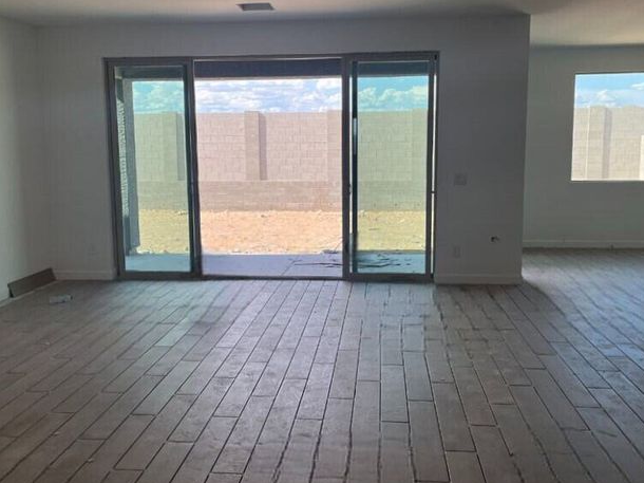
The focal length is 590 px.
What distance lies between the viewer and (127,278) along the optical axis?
6052 millimetres

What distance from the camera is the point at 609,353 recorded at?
379 centimetres

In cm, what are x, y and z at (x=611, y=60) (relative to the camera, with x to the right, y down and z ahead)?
(370, -231, 742)

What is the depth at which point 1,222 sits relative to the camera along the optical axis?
5.23 meters

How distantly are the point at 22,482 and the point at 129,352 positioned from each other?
4.99 ft

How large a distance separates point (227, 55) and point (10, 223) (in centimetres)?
256

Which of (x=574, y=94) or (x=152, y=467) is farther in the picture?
(x=574, y=94)

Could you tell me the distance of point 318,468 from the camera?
2.45 meters

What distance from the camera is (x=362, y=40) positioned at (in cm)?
551

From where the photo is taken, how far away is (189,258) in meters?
6.07

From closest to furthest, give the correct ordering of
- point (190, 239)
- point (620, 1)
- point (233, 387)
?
point (233, 387)
point (620, 1)
point (190, 239)

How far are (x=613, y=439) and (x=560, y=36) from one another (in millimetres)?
5131

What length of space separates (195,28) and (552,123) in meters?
4.69

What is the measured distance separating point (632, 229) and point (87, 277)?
6.75 meters

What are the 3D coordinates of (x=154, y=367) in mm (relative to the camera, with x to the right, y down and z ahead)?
(-1021, 765, 3594)

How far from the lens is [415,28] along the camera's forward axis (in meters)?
5.45

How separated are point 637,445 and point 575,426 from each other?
266 millimetres

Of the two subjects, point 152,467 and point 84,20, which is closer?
point 152,467

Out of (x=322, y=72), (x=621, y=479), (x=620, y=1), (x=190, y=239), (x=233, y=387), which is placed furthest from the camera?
(x=322, y=72)

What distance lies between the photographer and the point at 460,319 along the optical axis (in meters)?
4.56

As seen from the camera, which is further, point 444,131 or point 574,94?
point 574,94

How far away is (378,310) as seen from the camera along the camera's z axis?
4.82 metres

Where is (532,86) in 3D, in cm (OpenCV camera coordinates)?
(274, -202, 756)
